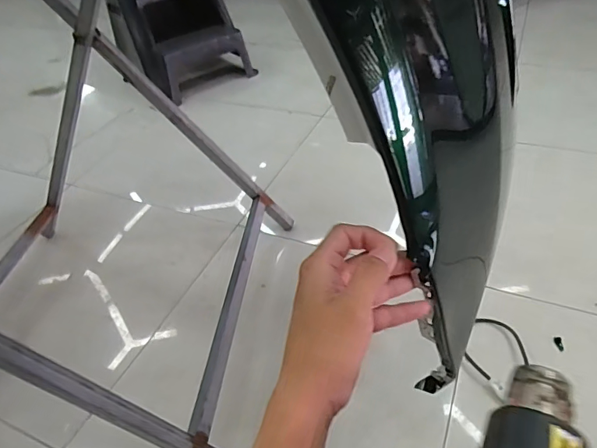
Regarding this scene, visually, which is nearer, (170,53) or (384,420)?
(384,420)

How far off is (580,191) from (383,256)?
1.04 meters

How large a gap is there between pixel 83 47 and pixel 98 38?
0.03 metres

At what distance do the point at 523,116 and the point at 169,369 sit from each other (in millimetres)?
1183

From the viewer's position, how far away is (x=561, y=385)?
10.65 inches

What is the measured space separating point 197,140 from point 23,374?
0.59 m

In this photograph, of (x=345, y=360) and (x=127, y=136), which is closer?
(x=345, y=360)

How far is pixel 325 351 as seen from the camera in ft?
0.87

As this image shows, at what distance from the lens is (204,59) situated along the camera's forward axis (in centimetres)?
176.8

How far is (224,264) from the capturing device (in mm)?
1107

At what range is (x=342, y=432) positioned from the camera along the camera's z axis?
75.0 centimetres

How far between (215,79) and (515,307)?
1.51 meters

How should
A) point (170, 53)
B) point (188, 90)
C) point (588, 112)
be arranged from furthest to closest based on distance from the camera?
point (188, 90), point (170, 53), point (588, 112)

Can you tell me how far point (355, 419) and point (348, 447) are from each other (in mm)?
44

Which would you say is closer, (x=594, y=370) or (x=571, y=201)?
(x=594, y=370)

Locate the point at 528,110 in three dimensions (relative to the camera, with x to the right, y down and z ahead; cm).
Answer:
(70.3, -34.7, 132.6)

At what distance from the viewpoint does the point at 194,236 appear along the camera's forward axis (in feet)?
3.71

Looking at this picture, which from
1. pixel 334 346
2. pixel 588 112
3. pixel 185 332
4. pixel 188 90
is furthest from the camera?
pixel 188 90

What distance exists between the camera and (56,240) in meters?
1.22

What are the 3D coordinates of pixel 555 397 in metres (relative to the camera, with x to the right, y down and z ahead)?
(0.151, 0.101, 0.262)

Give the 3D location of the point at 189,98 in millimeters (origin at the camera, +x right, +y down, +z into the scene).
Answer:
(-435, -500, 1764)

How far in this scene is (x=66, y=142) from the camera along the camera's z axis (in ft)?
3.36

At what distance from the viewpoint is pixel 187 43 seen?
1652 mm
